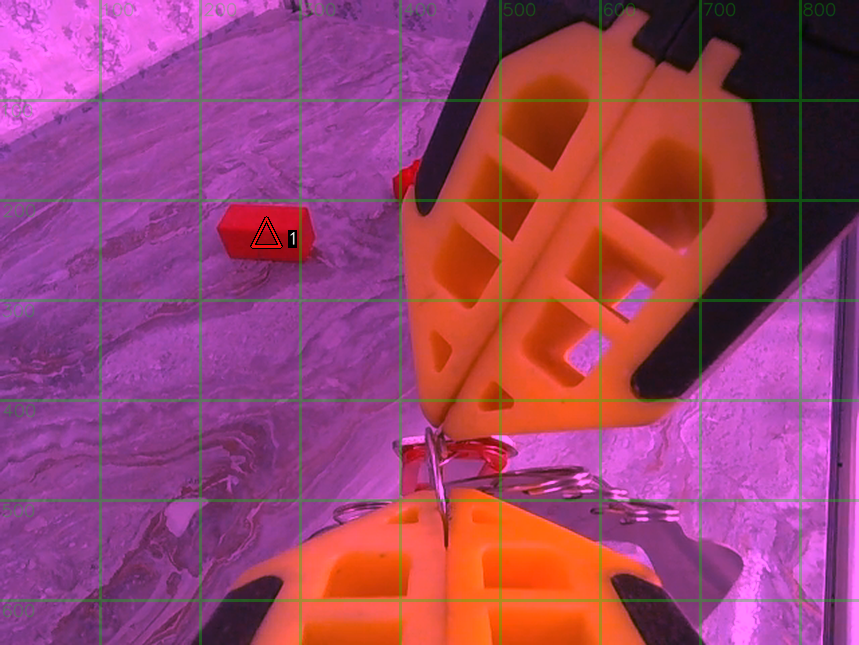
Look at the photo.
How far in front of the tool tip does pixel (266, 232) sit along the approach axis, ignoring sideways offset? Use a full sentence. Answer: Only counting the approach direction, pixel (266, 232) is forward of the fingertip plane by 29.0 cm.
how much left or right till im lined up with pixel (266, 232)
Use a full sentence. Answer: In the left-right direction, pixel (266, 232) is displaced from the claw by 12.4 cm to the left.
